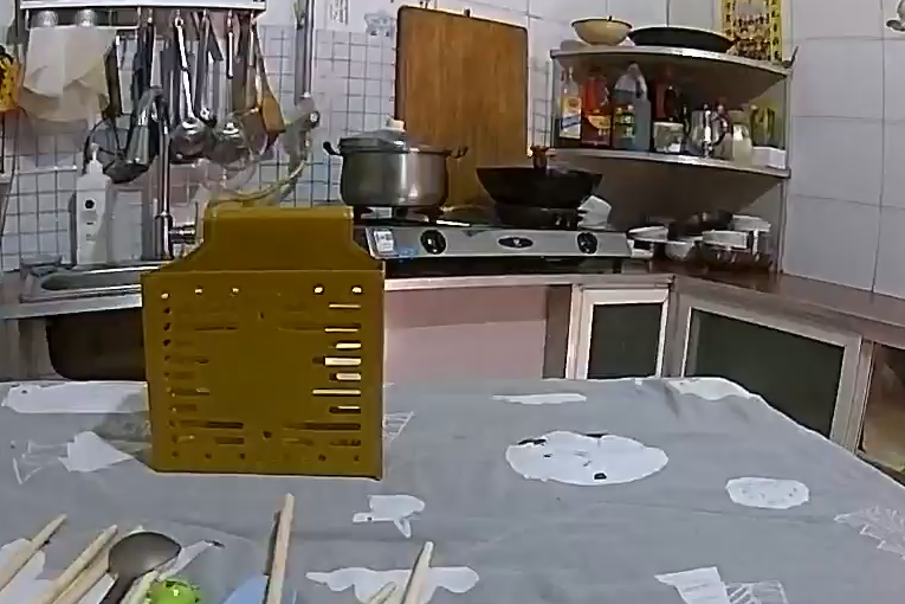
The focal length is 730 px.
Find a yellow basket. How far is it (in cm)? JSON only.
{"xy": [266, 322], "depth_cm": 43.2}
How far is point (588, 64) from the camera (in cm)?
203.9
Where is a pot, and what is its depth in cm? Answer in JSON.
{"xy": [392, 167], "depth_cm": 150.2}
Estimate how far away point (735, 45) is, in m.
1.999
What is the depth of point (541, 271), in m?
1.528
